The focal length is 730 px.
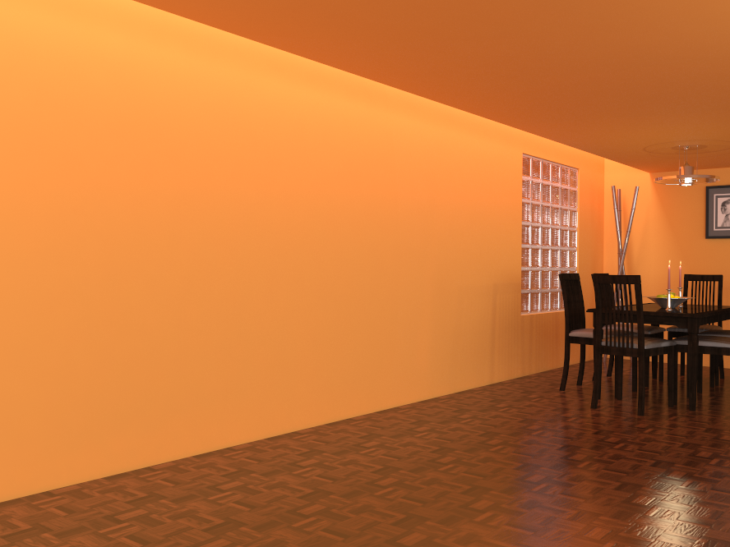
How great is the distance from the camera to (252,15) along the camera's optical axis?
2.57 metres

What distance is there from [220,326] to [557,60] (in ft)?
6.14

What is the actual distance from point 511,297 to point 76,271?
3.45m

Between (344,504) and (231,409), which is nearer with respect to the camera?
(344,504)

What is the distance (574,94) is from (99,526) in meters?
2.86

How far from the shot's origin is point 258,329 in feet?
11.4

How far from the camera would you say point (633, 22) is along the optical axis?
2565 mm

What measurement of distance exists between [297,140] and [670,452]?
2.30m

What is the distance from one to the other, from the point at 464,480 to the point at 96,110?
6.61 feet

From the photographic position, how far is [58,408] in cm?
272

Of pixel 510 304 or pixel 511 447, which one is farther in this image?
pixel 510 304

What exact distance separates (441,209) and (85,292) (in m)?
2.49

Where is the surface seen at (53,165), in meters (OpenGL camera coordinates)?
(-1.14, 0.40, -2.68)

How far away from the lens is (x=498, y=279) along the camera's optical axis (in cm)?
527

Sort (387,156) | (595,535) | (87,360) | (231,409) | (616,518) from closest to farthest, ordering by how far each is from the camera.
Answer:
(595,535) → (616,518) → (87,360) → (231,409) → (387,156)

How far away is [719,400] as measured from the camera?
4632mm

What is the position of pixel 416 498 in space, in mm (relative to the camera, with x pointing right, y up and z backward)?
(184, -808, -2622)

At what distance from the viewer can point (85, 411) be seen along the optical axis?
2.80 meters

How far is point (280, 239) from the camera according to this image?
358 cm

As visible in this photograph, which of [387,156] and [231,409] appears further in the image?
[387,156]

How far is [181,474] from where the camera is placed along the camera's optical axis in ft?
9.56

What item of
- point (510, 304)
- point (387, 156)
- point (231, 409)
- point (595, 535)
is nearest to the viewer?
point (595, 535)

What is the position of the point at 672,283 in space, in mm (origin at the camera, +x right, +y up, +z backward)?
(2743, -92, -6435)
